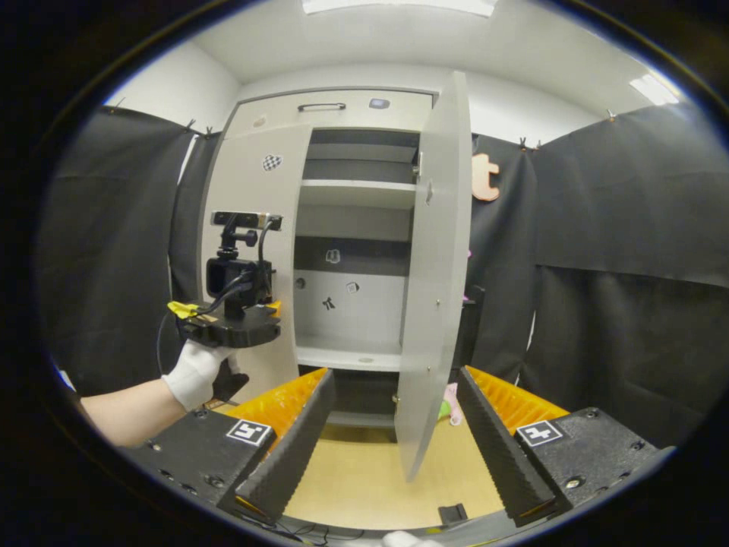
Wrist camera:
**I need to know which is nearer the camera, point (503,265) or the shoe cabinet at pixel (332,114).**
the shoe cabinet at pixel (332,114)

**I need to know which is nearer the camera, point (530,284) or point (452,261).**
point (452,261)

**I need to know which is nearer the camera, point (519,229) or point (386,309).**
point (386,309)

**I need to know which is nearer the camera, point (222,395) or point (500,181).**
point (222,395)

